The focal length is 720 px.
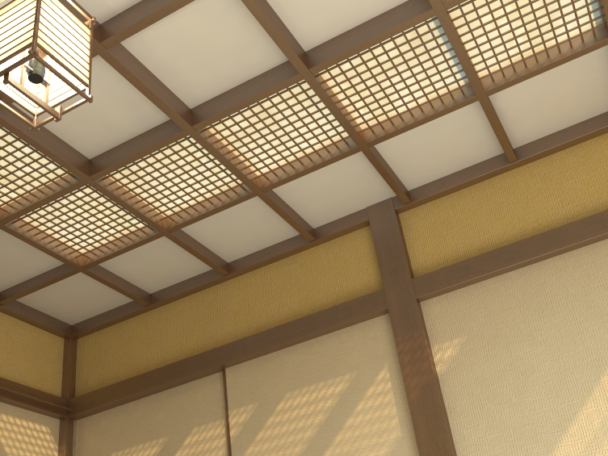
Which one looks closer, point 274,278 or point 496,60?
point 496,60

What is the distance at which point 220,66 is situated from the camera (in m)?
3.70

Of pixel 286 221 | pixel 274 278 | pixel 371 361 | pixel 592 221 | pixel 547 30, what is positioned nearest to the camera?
pixel 547 30

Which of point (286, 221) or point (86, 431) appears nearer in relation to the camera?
point (286, 221)

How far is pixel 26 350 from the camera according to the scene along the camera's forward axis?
17.6 ft

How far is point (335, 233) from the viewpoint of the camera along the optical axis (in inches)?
195

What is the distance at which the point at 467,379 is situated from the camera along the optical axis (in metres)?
4.12

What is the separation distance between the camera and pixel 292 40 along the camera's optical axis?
3.55 metres

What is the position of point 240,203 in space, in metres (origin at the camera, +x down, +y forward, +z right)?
(-0.16, 4.67, -0.42)

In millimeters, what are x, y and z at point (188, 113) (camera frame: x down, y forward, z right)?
(-622, 3887, -627)

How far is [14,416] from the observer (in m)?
5.03

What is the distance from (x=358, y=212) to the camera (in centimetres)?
492

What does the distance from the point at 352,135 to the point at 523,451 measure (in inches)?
77.1

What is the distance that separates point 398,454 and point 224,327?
1.62 m

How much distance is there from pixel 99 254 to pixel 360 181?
1840 mm

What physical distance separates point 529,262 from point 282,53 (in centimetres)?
189

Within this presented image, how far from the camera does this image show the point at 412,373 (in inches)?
166

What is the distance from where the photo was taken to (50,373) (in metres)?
5.49

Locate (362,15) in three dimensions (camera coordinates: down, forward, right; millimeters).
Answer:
(-1046, 3542, 290)

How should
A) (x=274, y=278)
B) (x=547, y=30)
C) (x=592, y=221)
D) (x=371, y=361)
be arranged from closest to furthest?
1. (x=547, y=30)
2. (x=592, y=221)
3. (x=371, y=361)
4. (x=274, y=278)

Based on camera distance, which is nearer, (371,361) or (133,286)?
(371,361)

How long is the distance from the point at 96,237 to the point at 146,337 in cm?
103

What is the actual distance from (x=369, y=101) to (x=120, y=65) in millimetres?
1375
